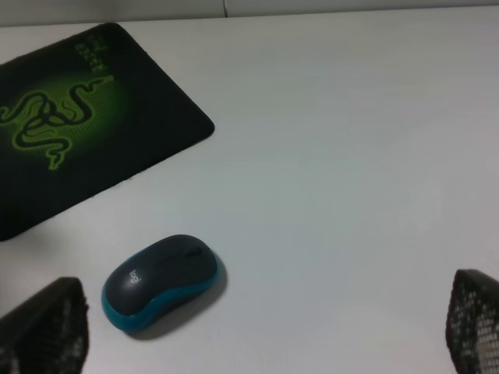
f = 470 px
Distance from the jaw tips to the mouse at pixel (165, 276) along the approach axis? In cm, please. 22.0 cm along the approach axis.
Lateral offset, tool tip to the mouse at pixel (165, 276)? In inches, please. Something like 2.7 in to the left.
